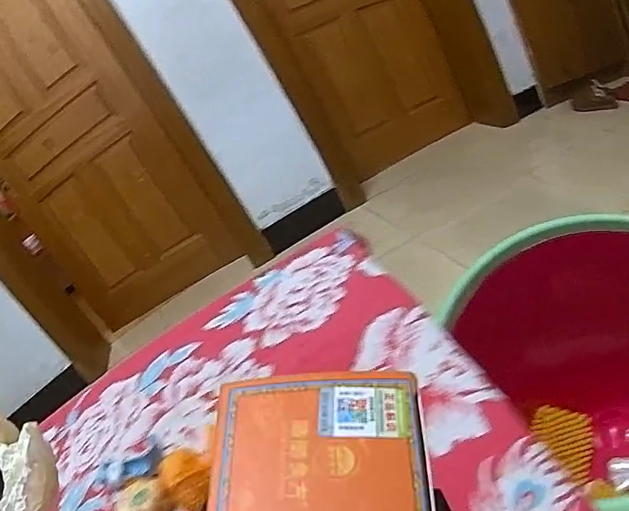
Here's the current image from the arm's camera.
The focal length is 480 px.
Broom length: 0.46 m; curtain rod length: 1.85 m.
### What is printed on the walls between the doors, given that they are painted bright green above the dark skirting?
The walls are not green; they are white above the dark skirting, with no printed design to be seen.

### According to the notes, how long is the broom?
The broom is 0.46 m long.

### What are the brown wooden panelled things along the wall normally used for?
Entering and closing off rooms

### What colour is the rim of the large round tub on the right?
Light green

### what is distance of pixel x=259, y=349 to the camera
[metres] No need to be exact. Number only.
0.4

